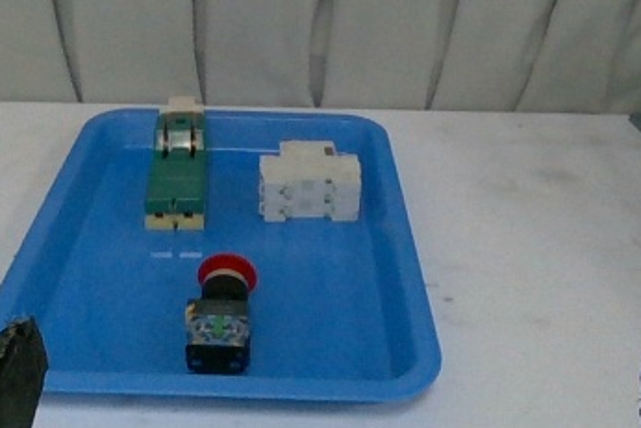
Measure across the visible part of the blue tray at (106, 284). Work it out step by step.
Real span ≈ 26.2 cm
Edges: (20, 248), (418, 260)
Span in pixels = √((418 - 20)² + (260 - 248)²) = 398 px
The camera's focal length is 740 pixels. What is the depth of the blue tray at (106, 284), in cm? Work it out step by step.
Distance from the camera = focal length × real span / span in pixels = 740 × 26.2 / 398 = 48.7 cm
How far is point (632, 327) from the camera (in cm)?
48.1
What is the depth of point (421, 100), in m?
0.722
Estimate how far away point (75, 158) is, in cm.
59.7
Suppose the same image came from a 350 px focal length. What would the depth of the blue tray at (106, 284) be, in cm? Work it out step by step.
Distance from the camera = focal length × real span / span in pixels = 350 × 26.2 / 398 = 23.0 cm
